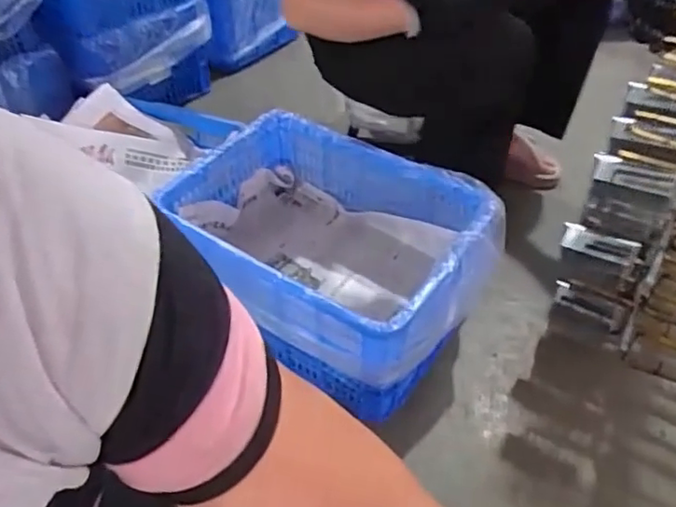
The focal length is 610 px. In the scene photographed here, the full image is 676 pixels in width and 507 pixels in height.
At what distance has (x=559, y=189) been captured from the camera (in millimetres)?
1383

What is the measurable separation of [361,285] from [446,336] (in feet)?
0.657

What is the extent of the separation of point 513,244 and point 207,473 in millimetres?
1111

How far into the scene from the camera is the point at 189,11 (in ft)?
5.110

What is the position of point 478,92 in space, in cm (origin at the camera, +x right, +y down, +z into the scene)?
(26.6, -30.3, 114.9)

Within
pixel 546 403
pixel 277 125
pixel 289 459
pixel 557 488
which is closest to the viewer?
pixel 289 459

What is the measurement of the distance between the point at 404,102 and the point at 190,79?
71.6cm

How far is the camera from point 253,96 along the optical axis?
1.818 m

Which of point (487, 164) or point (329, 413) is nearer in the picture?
point (329, 413)

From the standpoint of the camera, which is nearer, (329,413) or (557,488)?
(329,413)

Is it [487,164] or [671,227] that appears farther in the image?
[487,164]

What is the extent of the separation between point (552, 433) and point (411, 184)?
47.1 cm

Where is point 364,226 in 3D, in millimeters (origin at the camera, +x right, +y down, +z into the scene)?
(51, -54, 1187)

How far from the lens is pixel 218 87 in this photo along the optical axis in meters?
1.857

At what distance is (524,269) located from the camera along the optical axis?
1.251 meters

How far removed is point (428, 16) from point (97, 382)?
98.4 cm

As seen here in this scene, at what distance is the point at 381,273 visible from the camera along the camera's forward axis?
1.184 metres

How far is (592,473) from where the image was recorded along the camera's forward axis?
36.45 inches

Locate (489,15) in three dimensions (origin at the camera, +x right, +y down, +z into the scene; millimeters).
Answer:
(250, -392, 1002)

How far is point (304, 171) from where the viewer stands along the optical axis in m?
1.213

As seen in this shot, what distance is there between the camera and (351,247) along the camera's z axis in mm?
1214

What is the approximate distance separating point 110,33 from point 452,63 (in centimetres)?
81.0

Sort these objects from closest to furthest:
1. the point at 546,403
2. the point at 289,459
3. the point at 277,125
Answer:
the point at 289,459
the point at 546,403
the point at 277,125
